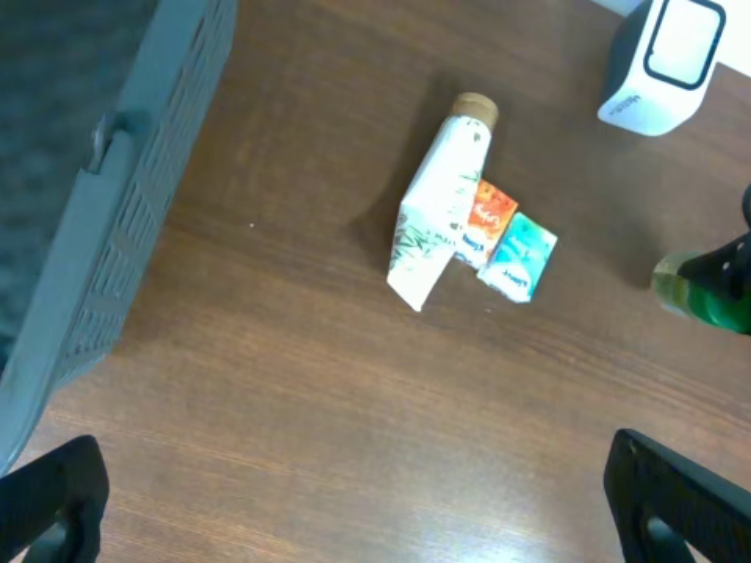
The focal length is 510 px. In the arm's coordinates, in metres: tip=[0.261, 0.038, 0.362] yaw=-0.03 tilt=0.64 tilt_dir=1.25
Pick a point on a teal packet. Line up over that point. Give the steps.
Teal packet: pixel (520, 258)
Spot straight below the gripper: (272, 381)
Error right in the picture ~ 0.230 m
Error up in the picture ~ 0.118 m
Picture right, in the arm's axes = (cos(yaw), sin(yaw)) = (cos(-0.03), sin(-0.03)) = (1.000, -0.030)
Picture up, in the arm's axes = (-sin(yaw), cos(yaw)) = (0.030, 1.000)
Move = error right * picture right + error up * picture up = 0.230 * (1.000, -0.030) + 0.118 * (0.030, 1.000) = (0.234, 0.111) m
New position = tip + move = (0.261, 0.038) + (0.234, 0.111) = (0.495, 0.149) m
Length of the move = sqrt(0.234**2 + 0.111**2) = 0.259 m
Lined up to begin with (within 0.02 m)? 0.259 >= 0.02, so no
